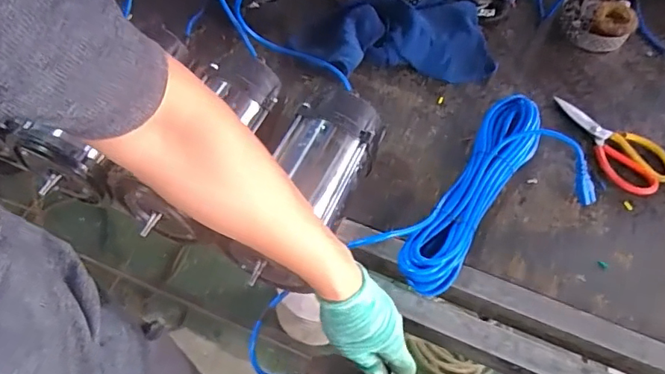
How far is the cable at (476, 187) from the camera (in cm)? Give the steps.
Edges: (408, 284), (563, 133)
Physical size: about 30.5 cm
Apparent size = sqrt((563 - 408)^2 + (284 - 133)^2) = 216 px
Focal length: about 500 px
Depth = focal length * physical size / apparent size = 500 * 30.5 / 216 = 70.6 cm
